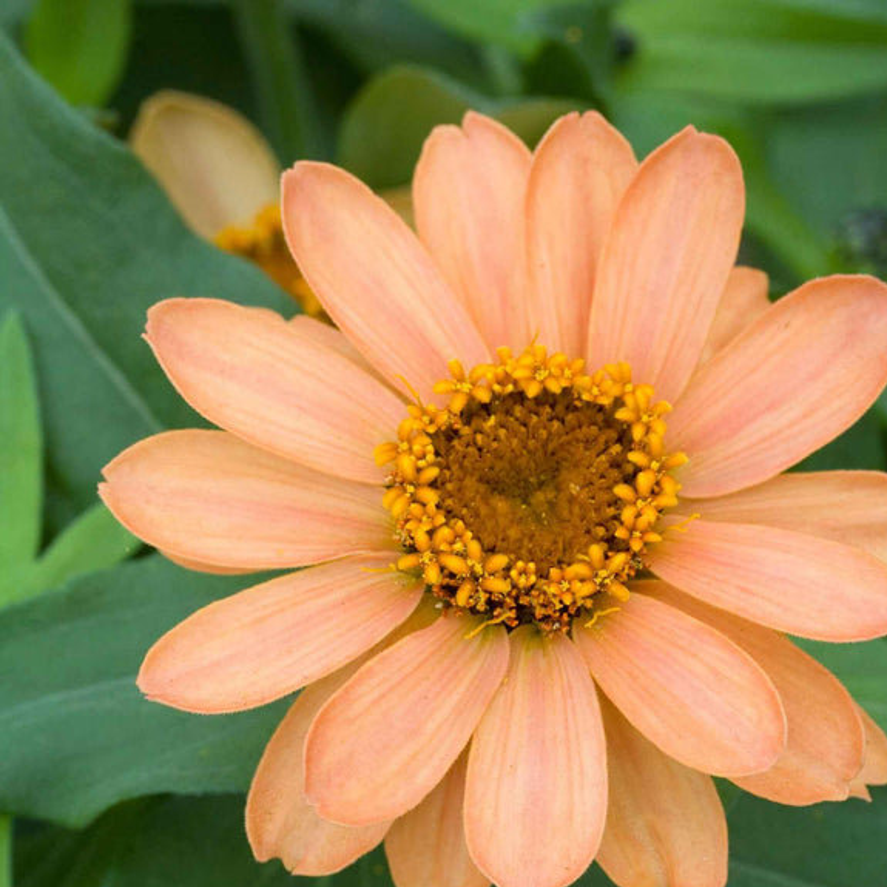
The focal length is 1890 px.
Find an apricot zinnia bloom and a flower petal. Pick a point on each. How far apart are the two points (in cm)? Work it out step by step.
Apricot zinnia bloom: at (534, 520), depth ~ 13.5 cm
Flower petal: at (238, 505), depth ~ 12.5 cm
Difference in the image plane ~ 2.0 cm
Depth difference = 13.5 - 12.5 = 1.0 cm
Total distance = sqrt(difference in the image plane**2 + depth difference**2) = sqrt(2.0**2 + 1.0**2) = 2.2 cm
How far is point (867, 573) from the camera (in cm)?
12.0
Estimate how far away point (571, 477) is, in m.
0.136
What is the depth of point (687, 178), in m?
0.128
